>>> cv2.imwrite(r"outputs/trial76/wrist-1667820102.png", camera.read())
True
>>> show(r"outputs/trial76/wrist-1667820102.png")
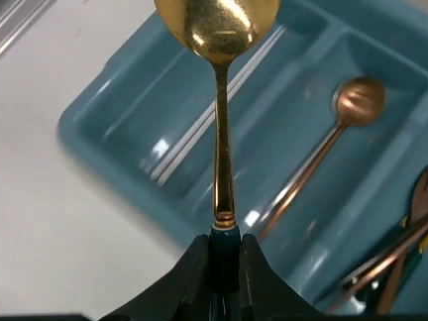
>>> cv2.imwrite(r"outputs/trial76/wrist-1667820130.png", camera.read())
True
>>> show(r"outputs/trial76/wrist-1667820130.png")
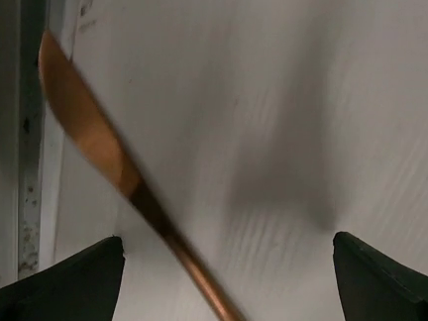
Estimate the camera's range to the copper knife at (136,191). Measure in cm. 14.4 centimetres
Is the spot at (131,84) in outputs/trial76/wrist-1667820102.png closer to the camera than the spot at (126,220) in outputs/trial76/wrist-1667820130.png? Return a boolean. False
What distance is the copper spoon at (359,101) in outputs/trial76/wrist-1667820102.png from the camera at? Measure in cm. 40.0 centimetres
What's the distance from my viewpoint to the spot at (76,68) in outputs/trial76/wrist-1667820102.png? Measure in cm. 49.2 centimetres
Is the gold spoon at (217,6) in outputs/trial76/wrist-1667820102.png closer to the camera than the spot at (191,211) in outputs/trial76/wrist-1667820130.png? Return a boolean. True
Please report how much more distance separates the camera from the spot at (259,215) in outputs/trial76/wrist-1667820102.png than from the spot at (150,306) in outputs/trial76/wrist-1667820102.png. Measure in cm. 31.2 centimetres
